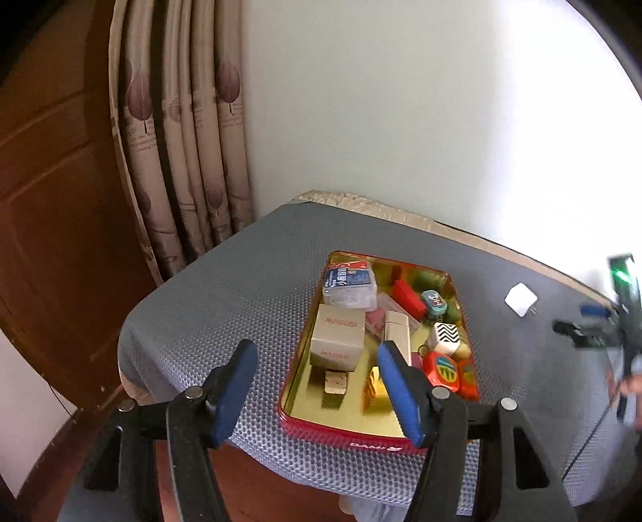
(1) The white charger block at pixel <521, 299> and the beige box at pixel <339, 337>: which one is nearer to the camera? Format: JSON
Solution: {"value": "beige box"}
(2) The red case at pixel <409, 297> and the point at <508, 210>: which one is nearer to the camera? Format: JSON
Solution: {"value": "red case at pixel <409, 297>"}
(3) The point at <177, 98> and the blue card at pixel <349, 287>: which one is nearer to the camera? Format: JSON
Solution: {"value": "blue card at pixel <349, 287>"}
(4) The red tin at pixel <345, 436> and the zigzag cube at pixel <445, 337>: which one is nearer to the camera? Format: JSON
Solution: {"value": "red tin"}
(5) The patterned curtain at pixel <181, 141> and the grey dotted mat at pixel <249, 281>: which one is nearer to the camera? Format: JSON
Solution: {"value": "grey dotted mat"}
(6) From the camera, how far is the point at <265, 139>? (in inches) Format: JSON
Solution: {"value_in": 28.6}
